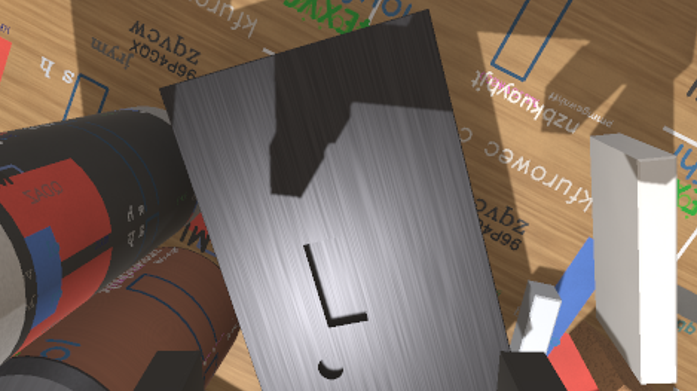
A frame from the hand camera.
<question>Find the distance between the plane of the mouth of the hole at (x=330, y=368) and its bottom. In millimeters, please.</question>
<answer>5</answer>
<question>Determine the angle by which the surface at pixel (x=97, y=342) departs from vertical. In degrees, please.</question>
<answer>0</answer>
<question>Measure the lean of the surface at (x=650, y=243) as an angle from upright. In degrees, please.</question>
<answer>90</answer>
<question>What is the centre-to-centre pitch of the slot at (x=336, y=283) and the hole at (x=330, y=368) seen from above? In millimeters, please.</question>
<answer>41</answer>
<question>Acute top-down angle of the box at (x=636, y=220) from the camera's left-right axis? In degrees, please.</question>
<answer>82</answer>
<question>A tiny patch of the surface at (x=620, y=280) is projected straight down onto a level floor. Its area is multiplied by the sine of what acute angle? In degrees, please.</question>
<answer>0</answer>
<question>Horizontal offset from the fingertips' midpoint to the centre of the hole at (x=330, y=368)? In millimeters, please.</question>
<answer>49</answer>
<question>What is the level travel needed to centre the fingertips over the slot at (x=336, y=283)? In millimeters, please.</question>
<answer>16</answer>
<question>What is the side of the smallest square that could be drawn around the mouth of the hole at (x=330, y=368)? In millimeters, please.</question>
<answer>11</answer>
